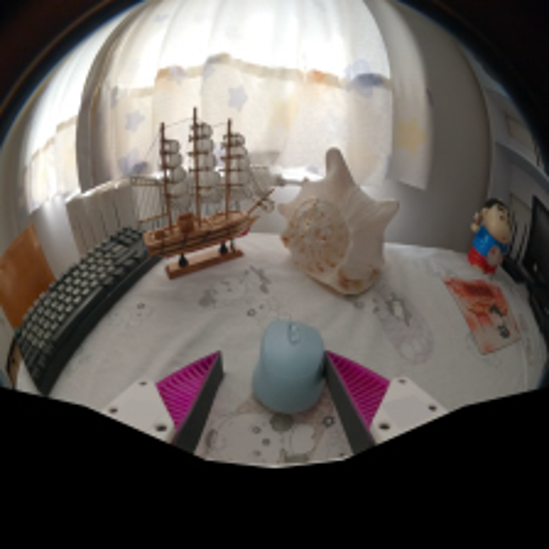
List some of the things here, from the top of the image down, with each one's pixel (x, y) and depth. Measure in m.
1. wooden model sailing ship: [172, 207]; 0.247 m
2. large white seashell: [334, 234]; 0.279 m

